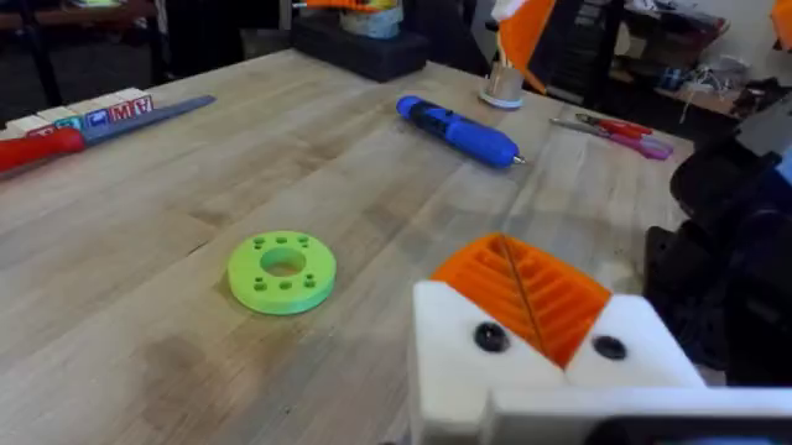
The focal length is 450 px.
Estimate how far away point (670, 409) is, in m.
0.086
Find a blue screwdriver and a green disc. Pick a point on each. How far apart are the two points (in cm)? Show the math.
Blue screwdriver: at (474, 137), depth: about 61.1 cm
Green disc: at (281, 263), depth: about 39.6 cm
Offset across the image: about 25.9 cm
Depth offset = 61.1 - 39.6 = 21.5 cm
Distance = sqrt(offset across the image^2 + depth offset^2) = sqrt(25.9^2 + 21.5^2) = 33.7 cm
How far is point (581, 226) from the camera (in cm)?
53.7
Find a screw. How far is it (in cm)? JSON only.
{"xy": [490, 338], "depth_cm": 11.5}
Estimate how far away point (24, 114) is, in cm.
214.6
